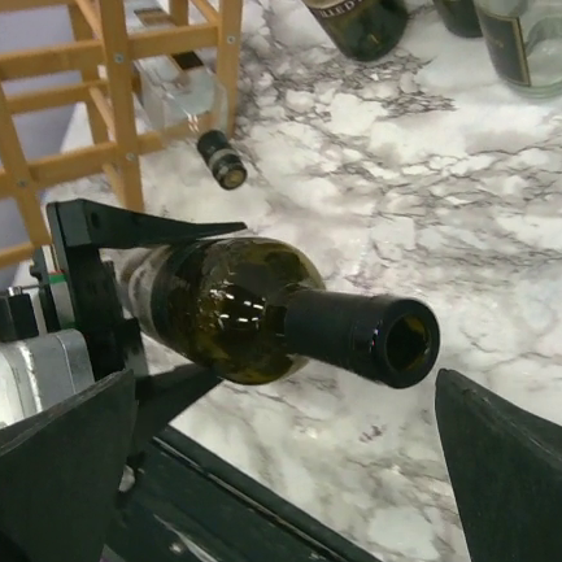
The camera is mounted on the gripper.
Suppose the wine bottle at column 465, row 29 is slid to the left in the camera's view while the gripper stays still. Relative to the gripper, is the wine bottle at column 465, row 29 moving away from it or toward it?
toward it
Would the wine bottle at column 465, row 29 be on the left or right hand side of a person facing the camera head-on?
left
